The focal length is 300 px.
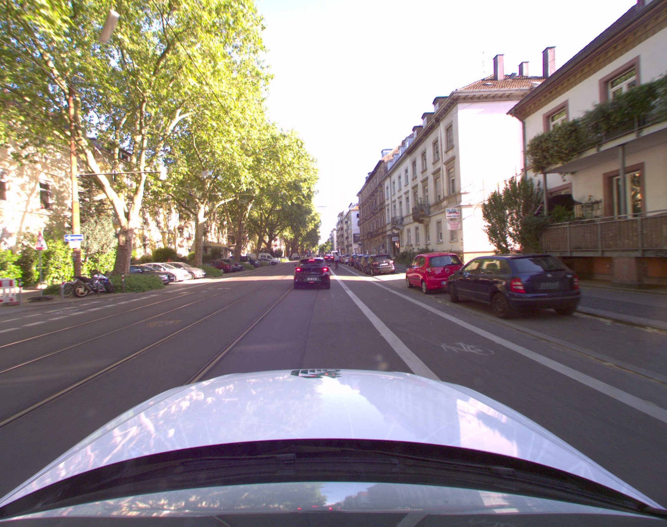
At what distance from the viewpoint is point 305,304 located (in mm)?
9349

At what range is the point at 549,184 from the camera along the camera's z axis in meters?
14.1

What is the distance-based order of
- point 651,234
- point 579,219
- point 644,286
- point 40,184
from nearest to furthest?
point 651,234, point 644,286, point 579,219, point 40,184

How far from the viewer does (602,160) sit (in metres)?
11.3

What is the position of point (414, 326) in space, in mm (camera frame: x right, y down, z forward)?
(1680, 1309, 6661)

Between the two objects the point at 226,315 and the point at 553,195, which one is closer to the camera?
the point at 226,315

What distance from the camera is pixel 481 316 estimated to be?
25.5ft

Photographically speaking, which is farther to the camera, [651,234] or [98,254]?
[98,254]

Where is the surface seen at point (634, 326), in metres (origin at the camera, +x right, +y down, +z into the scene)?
(5.60, 1.15, 6.20)

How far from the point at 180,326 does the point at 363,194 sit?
6254 centimetres

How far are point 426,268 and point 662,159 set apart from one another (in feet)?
24.2

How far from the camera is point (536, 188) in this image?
48.3 feet

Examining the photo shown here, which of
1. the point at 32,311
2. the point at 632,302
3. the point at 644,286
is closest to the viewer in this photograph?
the point at 632,302

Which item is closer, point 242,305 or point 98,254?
point 242,305

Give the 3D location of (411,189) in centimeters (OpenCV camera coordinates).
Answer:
(833, -792, 3362)

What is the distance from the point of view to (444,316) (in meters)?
7.62

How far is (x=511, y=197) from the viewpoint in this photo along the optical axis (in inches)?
572

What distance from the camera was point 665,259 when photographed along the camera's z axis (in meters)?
9.90

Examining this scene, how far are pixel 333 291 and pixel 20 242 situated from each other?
2073cm

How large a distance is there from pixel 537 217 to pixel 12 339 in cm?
1699

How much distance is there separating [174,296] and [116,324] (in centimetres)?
542

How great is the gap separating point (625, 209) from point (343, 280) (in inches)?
484

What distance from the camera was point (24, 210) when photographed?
67.7 feet
